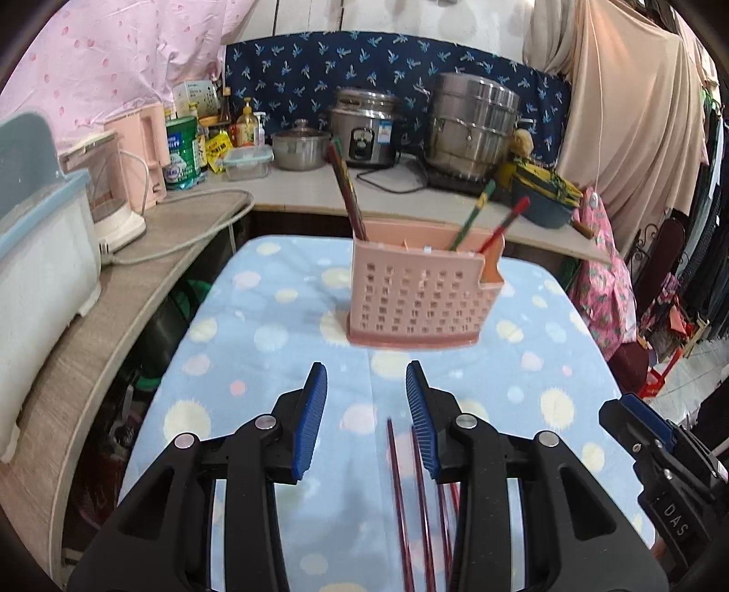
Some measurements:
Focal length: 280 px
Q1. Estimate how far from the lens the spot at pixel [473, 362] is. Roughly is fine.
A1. About 14 inches.

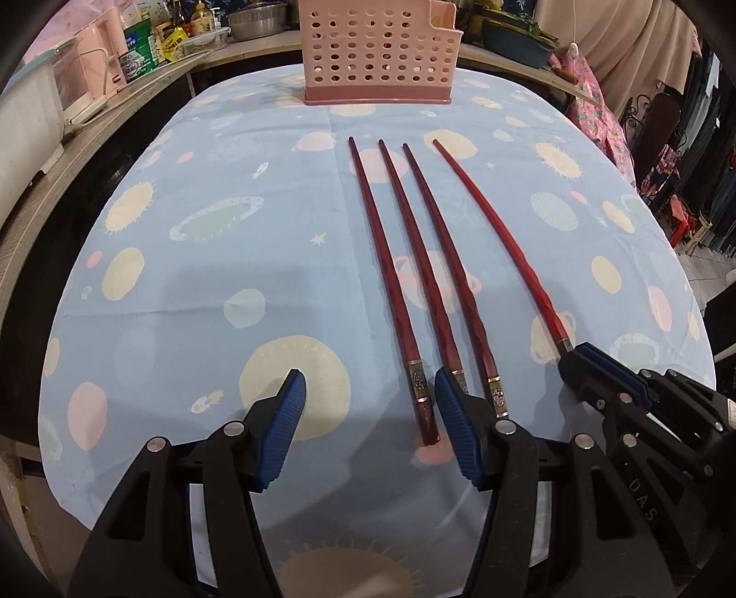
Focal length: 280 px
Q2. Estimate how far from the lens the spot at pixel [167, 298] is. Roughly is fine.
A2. About 6 inches.

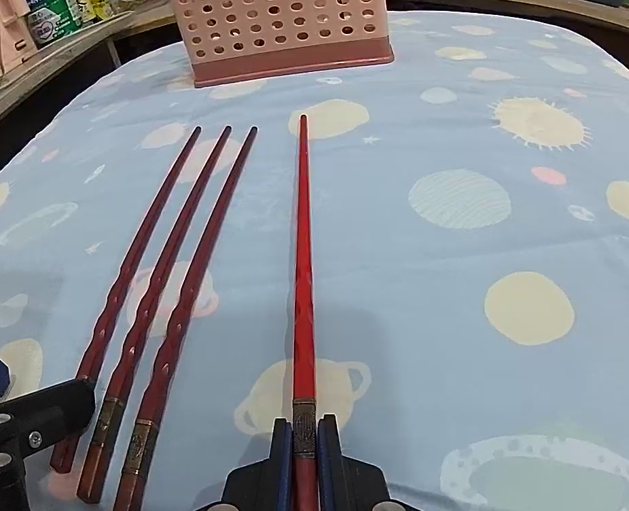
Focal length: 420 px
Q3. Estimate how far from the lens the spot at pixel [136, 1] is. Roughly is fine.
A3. About 29 inches.

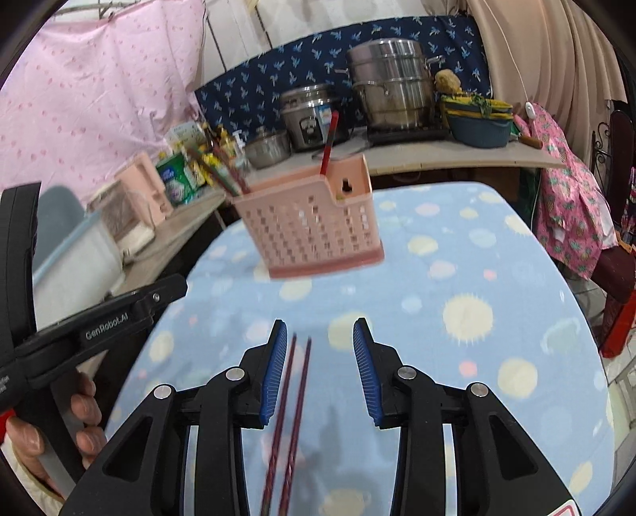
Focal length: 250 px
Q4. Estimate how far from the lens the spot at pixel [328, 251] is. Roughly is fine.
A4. About 14 inches.

